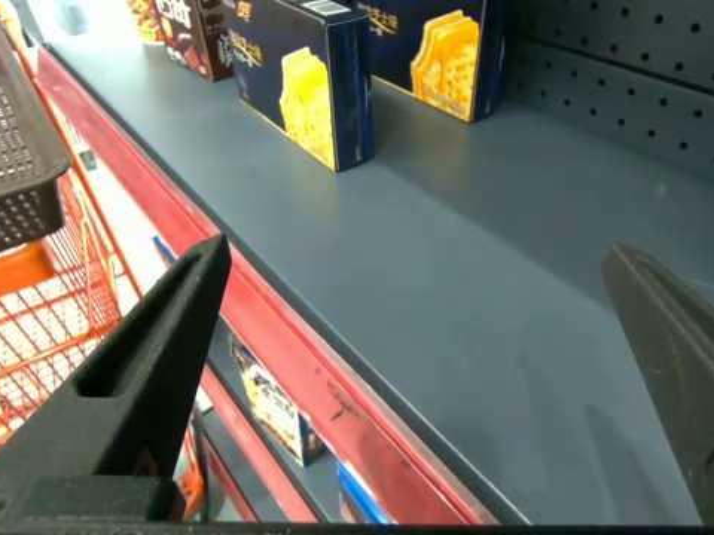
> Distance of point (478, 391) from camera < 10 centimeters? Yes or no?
No.
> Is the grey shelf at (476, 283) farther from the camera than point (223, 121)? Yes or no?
No.
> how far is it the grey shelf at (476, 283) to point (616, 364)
Best guess: 8.1 centimeters.
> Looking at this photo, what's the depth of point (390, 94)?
Looks like 43.6 centimeters.
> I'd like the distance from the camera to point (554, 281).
Looks like 26.6 centimeters.
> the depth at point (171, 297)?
10.2 centimeters, roughly.
